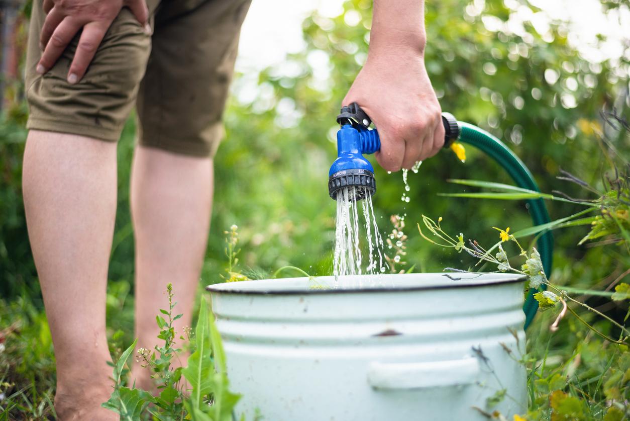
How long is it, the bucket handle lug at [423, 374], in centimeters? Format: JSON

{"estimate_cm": 12}

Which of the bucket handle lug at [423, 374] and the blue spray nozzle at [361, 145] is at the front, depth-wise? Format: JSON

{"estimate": "bucket handle lug"}

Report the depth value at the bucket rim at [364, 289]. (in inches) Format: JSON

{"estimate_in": 37}

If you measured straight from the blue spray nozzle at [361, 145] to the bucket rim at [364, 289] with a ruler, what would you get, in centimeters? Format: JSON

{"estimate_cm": 30}

